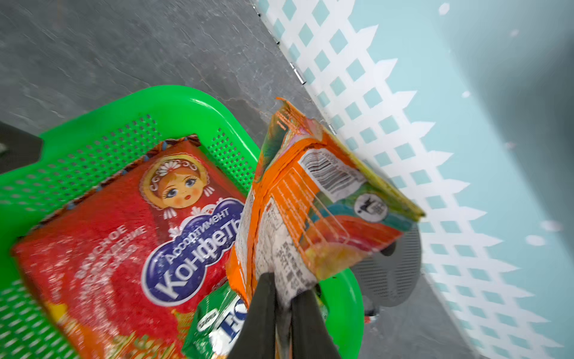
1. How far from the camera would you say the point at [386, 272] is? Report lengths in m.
Approx. 0.341 m.
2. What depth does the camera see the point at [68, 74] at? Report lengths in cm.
Approx. 26.0 cm.
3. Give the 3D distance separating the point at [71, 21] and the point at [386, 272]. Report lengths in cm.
Approx. 58.8 cm.
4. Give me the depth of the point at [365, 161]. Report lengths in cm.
Approx. 47.7 cm.
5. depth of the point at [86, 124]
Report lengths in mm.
Approx. 187 mm.
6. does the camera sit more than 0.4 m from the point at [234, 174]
Nope.
